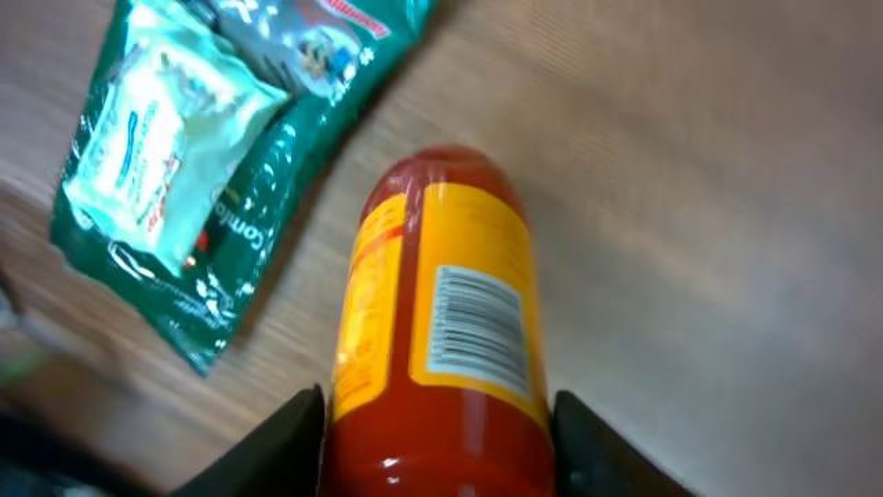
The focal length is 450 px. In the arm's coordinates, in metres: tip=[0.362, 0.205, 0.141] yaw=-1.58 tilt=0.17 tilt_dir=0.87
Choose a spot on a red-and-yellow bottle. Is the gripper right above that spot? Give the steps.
Red-and-yellow bottle: at (442, 318)
Where the gripper would land: (477, 222)
Error right in the image ≈ 0.002 m
Error up in the image ≈ 0.023 m (measured in the arm's xy plane; from this camera angle, the point appears below the landing spot)
Image right, in the arm's axes = (cos(yaw), sin(yaw)) = (cos(-1.58), sin(-1.58)) = (-0.009, -1.000)
Image up, in the arm's axes = (-sin(yaw), cos(yaw)) = (1.000, -0.009)
Move = error right · image right + error up · image up = 0.002 · (-0.009, -1.000) + 0.023 · (1.000, -0.009) = (0.023, -0.002) m
New position = tip + move = (0.362, 0.205) + (0.023, -0.002) = (0.385, 0.203) m
Distance to move = √(0.023² + (-0.002)²) = 0.023 m
Lined up (within 0.02 m)? 0.023 ≥ 0.02, so no
